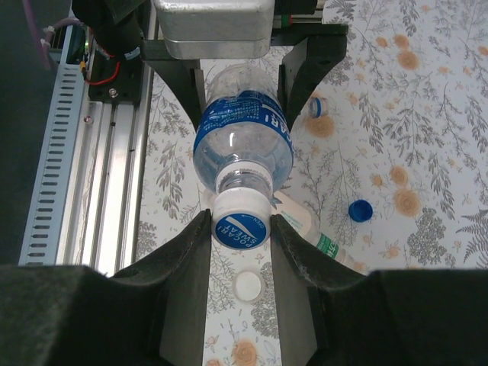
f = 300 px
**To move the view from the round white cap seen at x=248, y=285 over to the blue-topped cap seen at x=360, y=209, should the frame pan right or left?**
Right.

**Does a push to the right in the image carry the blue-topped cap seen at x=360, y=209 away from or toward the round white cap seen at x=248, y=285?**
Away from.

